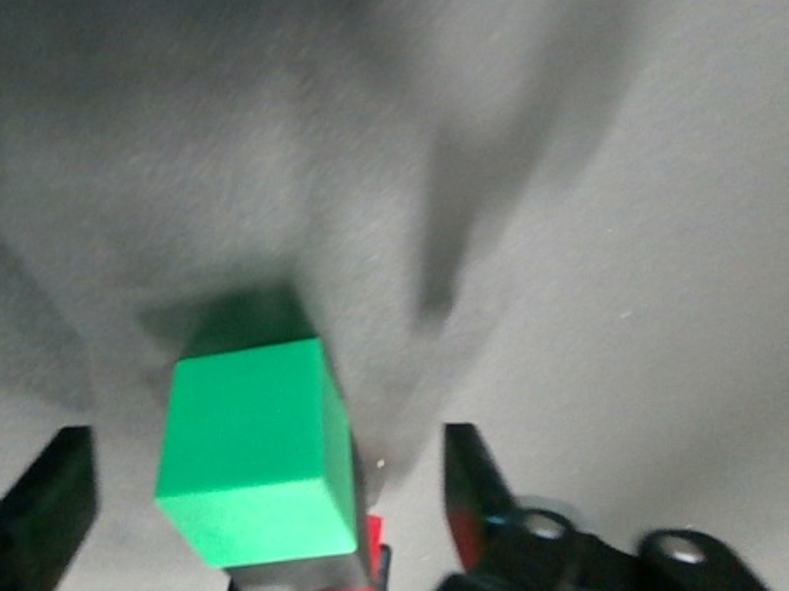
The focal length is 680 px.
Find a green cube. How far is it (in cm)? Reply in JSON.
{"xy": [256, 484], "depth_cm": 13.1}
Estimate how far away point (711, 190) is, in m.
0.129
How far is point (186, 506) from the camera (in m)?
0.136
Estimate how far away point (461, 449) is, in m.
0.137
